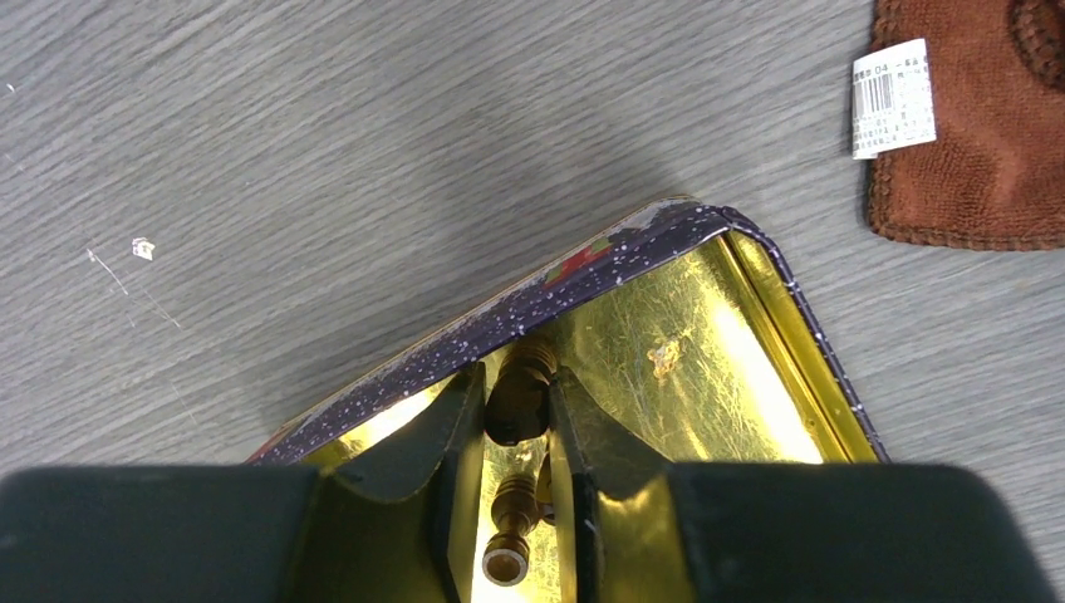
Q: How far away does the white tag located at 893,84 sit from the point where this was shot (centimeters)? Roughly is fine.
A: 13
